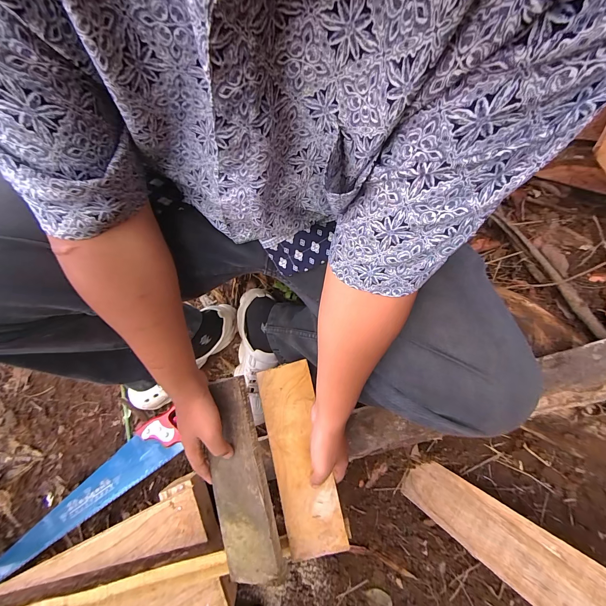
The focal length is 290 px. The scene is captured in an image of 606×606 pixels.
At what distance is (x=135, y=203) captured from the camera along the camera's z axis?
0.896 feet

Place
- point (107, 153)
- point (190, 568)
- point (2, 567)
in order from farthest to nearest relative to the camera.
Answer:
point (2, 567), point (190, 568), point (107, 153)

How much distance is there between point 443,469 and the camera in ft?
1.88

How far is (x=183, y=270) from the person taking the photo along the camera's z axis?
1.201 feet

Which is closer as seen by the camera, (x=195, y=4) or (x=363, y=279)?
(x=195, y=4)

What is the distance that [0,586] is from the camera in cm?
46.2

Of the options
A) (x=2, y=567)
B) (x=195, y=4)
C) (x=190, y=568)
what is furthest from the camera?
(x=2, y=567)

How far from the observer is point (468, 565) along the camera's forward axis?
0.51 meters

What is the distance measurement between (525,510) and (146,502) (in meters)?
0.73

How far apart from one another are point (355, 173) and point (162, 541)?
62.6 centimetres

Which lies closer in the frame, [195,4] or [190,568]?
[195,4]

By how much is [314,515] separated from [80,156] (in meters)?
0.53

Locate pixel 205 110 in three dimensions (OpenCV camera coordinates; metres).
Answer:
(-0.075, -0.149, 0.228)

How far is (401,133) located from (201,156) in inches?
7.03

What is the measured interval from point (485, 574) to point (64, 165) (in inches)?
31.30

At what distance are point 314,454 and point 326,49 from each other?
17.46 inches

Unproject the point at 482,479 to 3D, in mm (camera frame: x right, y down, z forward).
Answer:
(336, 331, 552)

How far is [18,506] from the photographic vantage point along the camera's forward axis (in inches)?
23.98

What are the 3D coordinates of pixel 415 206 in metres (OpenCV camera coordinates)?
(0.078, -0.067, 0.205)

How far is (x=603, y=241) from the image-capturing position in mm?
558

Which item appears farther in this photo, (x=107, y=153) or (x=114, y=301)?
(x=114, y=301)

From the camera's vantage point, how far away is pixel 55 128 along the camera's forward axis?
19.6 centimetres

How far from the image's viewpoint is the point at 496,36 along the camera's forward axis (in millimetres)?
122
